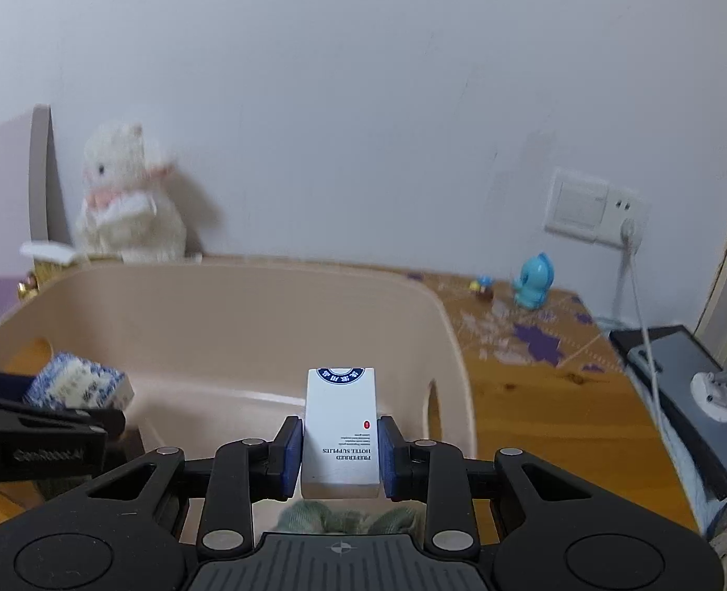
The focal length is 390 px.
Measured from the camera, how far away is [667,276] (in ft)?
1.676

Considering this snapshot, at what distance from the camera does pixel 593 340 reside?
1.396ft

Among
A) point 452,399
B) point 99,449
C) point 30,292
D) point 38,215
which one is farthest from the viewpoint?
point 38,215

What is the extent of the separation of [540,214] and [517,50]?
0.228m

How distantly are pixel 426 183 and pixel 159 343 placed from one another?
1.222 feet

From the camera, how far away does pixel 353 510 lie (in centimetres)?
20.8

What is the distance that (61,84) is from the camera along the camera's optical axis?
41.9 cm

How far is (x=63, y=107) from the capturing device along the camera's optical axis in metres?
0.440

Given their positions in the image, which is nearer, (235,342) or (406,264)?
(235,342)

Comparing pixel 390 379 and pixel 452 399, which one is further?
pixel 390 379

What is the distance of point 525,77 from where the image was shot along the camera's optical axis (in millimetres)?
410

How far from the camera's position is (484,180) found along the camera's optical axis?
483 millimetres

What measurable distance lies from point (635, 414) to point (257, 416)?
0.362m

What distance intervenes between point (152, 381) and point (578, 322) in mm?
498

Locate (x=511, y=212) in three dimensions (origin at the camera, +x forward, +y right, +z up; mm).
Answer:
(500, 203, 116)

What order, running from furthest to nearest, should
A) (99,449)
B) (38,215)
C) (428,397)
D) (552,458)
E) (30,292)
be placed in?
(38,215)
(30,292)
(552,458)
(428,397)
(99,449)

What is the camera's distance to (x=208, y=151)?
48.7 centimetres

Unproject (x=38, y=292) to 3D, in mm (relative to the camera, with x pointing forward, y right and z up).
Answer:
(220, -245, 10)

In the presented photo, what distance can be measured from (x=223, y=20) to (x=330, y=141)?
0.230 metres

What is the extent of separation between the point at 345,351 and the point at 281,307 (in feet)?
0.183

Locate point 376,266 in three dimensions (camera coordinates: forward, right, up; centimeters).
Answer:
(55.4, 1.9, 4.2)

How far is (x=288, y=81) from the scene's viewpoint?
43.8cm

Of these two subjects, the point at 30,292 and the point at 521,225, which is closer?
the point at 30,292
